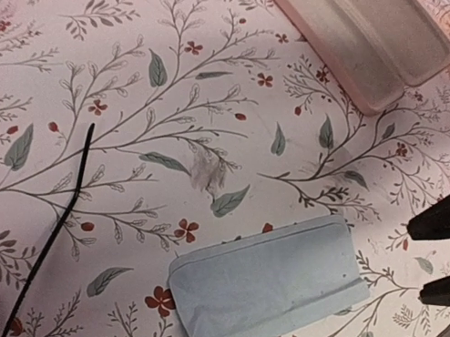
What's the grasp width for the light blue cleaning cloth?
roughly 68 millimeters
Give me the range from the camera to the light blue cleaning cloth.
190 millimeters or so.
